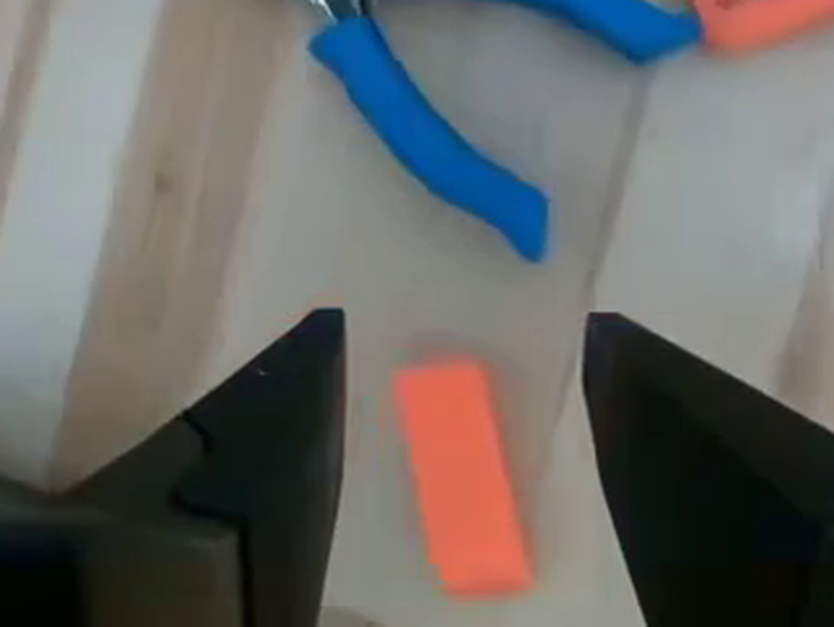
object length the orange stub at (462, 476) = 5.8 cm
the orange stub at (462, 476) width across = 2.3 cm
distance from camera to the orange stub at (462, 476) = 20.3 cm
